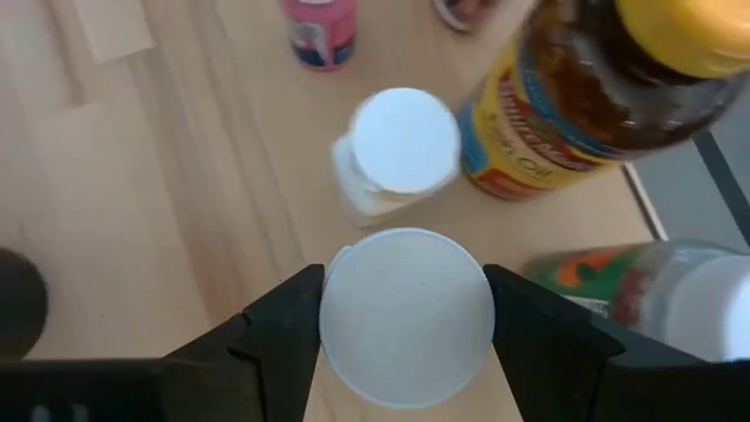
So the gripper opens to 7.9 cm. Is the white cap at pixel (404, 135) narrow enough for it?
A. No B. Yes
B. Yes

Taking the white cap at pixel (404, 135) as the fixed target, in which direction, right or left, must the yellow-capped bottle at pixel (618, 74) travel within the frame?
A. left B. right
A. left

